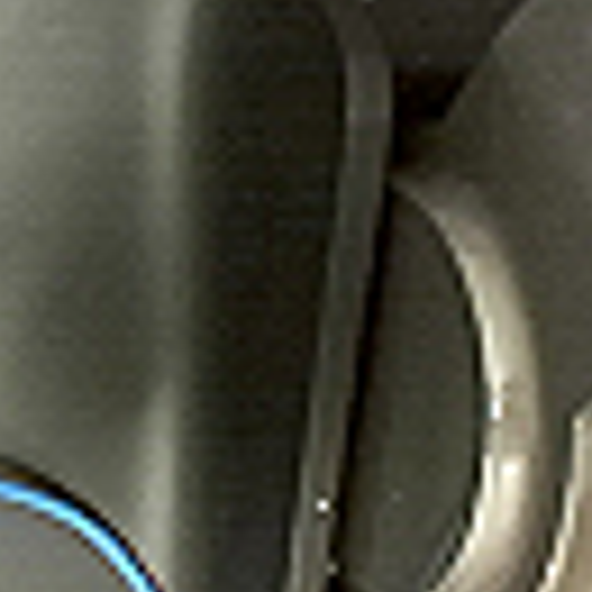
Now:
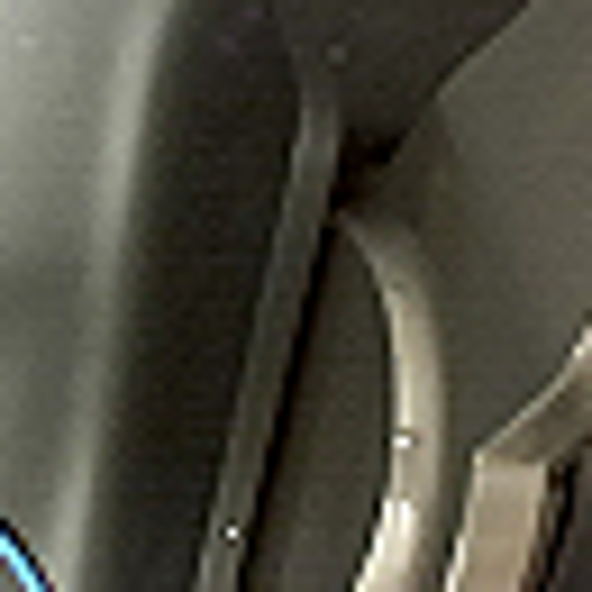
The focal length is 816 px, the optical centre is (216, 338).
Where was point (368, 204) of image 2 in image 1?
[428, 165]
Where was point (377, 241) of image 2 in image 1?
[443, 202]
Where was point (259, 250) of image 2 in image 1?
[320, 221]
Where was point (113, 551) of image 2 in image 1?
[203, 531]
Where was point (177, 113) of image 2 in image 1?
[216, 86]
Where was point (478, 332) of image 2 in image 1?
[567, 291]
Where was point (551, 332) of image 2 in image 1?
out of view
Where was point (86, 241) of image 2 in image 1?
[139, 229]
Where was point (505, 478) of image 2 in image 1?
out of view
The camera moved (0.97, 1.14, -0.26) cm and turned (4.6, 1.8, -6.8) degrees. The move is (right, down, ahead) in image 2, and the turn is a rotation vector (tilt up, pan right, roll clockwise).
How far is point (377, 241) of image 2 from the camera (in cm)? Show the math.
In image 1: (443, 202)
Lens distortion: small
Without the rotation = (443, 202) rotated by (-4.6, -1.8, 6.8) degrees = (424, 295)
Disparity in y = 295 - 241 = 54 px
Pixels from centre = 295 - 338 = -43 px
Depth = (focal length * move down - pixels from centre * move ahead) / disparity = (816 * 1.14 - (-43) * (-0.26)) / 54 = (930.24 - 11.18) / 54 = 919.06 / 54 = 17.0 cm
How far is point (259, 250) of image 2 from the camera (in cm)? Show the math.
In image 1: (320, 221)
Lens distortion: small
Without the rotation = (320, 221) rotated by (-4.6, -1.8, 6.8) degrees = (302, 299)
Disparity in y = 299 - 250 = 49 px
Pixels from centre = 299 - 338 = -39 px
Depth = (focal length * move down - pixels from centre * move ahead) / disparity = (816 * 1.14 - (-39) * (-0.26)) / 49 = (930.24 - 10.14) / 49 = 920.1 / 49 = 18.8 cm
